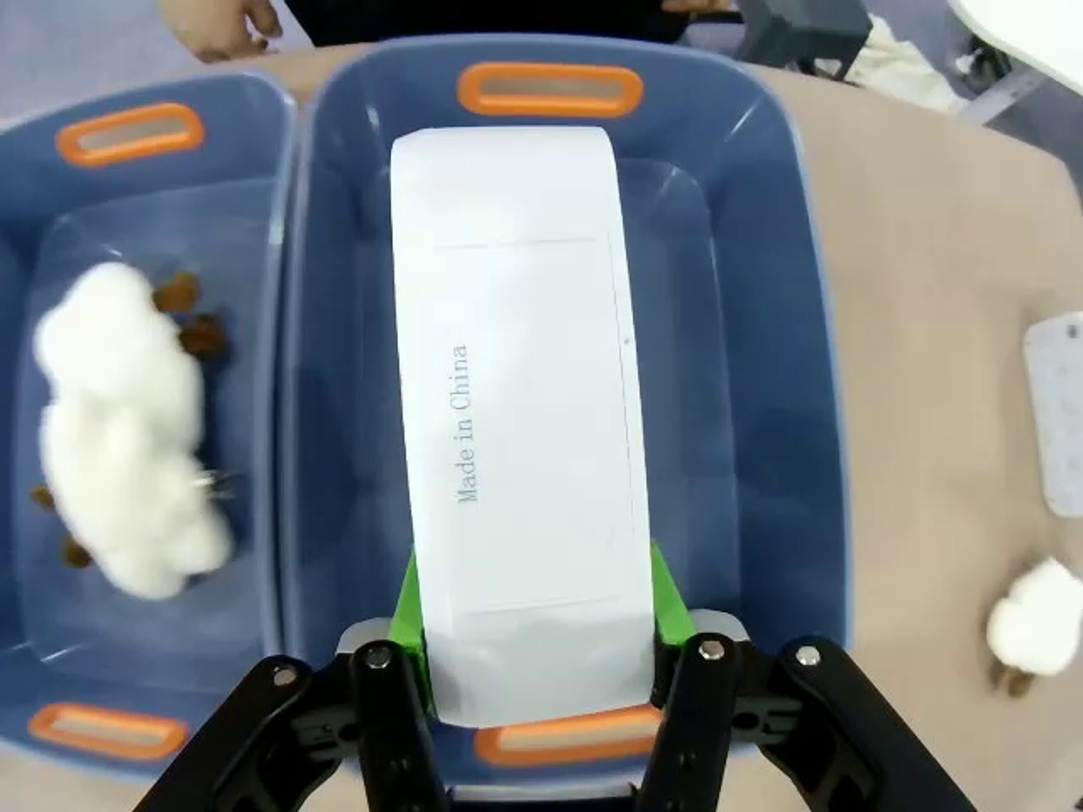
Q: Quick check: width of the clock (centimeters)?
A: I'd estimate 4.7 cm.
